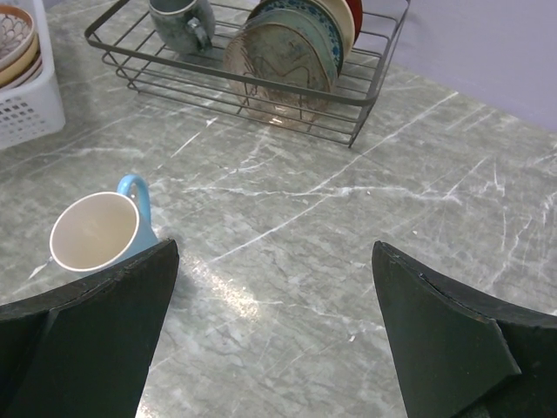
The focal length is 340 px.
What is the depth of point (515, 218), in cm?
42.8
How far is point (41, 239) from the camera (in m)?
0.427
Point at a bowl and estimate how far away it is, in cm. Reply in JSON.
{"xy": [16, 22], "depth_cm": 55.5}
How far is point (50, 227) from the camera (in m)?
0.436
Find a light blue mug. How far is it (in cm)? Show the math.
Pixel: (103, 230)
Edges: (51, 254), (150, 205)
Size in the image = sqrt((150 - 51)**2 + (254 - 205)**2) = 110 px
Real size ~ 11.3 cm
Distance = focal length * real size / size in the image = 340 * 11.3 / 110 = 34.9 cm
